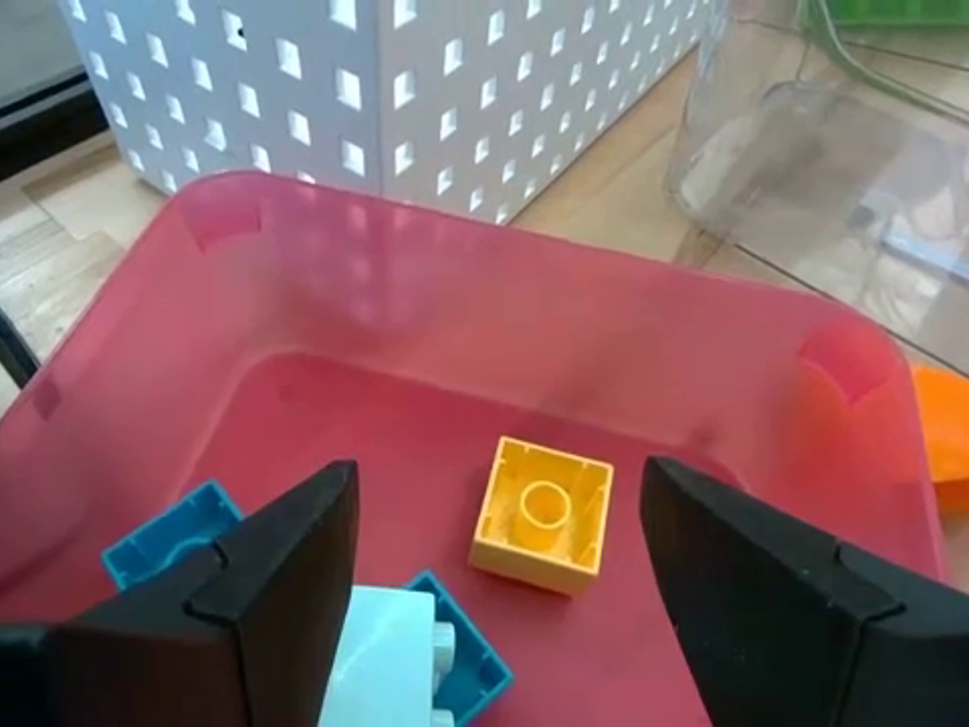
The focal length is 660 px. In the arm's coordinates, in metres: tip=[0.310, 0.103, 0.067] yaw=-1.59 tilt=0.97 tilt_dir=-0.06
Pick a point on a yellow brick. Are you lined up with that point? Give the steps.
Yellow brick: pixel (542, 513)
Going straight down, the gripper lands at: (466, 619)
Gap right in the image ≈ 0.019 m
Gap up in the image ≈ 0.022 m
Image right, in the arm's axes = (cos(yaw), sin(yaw)) = (cos(-1.59), sin(-1.59)) = (-0.019, -1.000)
Image up, in the arm's axes = (-sin(yaw), cos(yaw)) = (1.000, -0.019)
Move = gap right × image right + gap up × image up = 0.019 × (-0.019, -1.000) + 0.022 × (1.000, -0.019) = (0.022, -0.019) m
Target = tip + move = (0.310, 0.103) + (0.022, -0.019) = (0.332, 0.084) m
Distance to move = √(0.022² + (-0.019)²) = 0.029 m
Lined up (within 0.02 m)? 0.029 ≥ 0.02, so no
